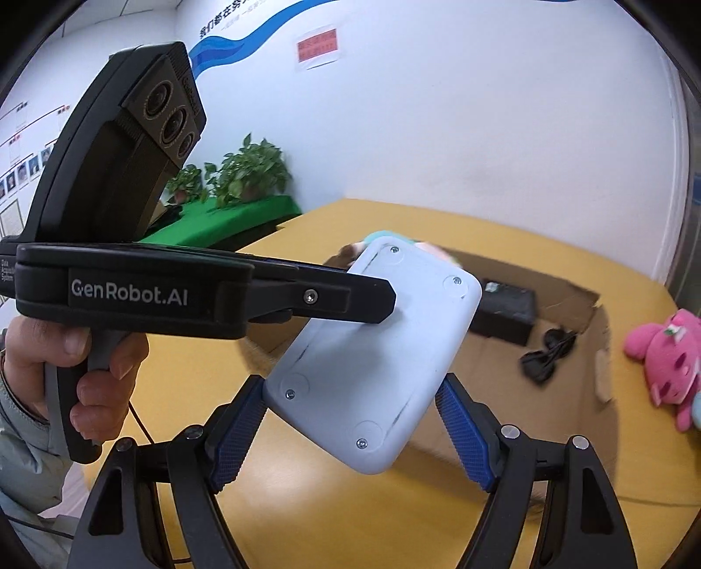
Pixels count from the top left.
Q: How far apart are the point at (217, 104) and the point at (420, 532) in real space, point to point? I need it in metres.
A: 2.058 m.
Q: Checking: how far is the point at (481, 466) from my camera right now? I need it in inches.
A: 2.5 in.
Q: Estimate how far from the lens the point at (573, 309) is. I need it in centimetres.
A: 34.1 cm.
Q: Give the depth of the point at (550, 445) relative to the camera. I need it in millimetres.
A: 62 mm.
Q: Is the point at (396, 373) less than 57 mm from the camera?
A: No.
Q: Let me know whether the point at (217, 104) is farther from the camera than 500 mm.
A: Yes.
